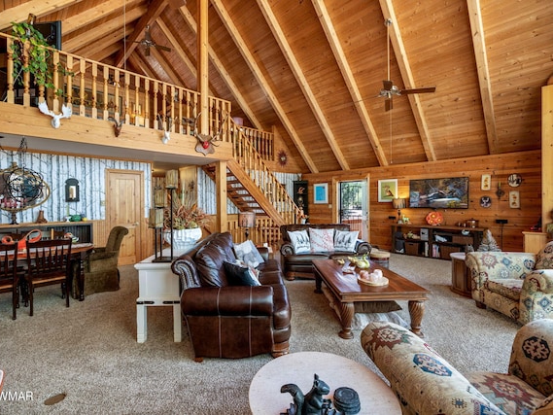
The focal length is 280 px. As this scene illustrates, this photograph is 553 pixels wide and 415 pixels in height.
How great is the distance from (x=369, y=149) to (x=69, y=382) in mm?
7378

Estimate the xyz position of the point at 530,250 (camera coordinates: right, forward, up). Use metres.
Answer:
(4.53, 5.14, -0.76)

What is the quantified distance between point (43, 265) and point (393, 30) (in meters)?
6.41

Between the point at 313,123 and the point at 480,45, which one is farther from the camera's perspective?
the point at 313,123

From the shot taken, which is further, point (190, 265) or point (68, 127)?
point (68, 127)

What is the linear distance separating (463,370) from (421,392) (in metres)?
1.57

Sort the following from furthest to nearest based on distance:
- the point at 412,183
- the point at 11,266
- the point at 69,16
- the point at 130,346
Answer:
the point at 412,183
the point at 69,16
the point at 11,266
the point at 130,346

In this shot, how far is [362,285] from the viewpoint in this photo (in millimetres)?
3001

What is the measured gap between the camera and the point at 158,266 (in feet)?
8.57

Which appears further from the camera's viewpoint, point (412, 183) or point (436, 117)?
point (412, 183)

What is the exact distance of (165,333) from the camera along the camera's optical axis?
2.80 m

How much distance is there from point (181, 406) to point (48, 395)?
3.25ft

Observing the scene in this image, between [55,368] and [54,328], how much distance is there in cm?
96

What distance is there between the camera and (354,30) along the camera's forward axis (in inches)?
208

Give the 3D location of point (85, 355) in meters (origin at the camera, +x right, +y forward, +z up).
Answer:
(-1.71, 2.39, -1.31)

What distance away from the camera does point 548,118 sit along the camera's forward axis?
474cm

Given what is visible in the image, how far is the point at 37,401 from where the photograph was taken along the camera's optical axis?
71.7 inches

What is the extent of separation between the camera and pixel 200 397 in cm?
187

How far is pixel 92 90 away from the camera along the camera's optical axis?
149 inches

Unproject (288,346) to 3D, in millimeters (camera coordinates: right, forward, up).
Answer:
(96, 2364, -1186)

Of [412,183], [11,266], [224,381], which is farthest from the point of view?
[412,183]

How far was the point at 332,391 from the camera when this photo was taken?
4.06 feet

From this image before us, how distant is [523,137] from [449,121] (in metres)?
1.34
